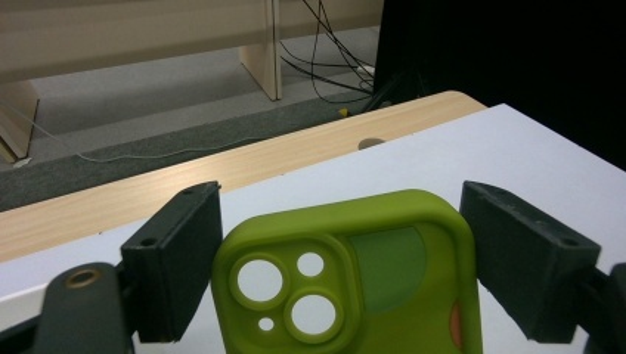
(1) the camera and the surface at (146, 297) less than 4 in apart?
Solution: yes
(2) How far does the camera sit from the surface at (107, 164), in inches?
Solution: 54.5 in
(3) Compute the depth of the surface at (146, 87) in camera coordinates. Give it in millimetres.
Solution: 1883 mm
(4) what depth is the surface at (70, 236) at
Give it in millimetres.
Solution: 339 mm
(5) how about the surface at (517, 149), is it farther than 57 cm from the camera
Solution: no
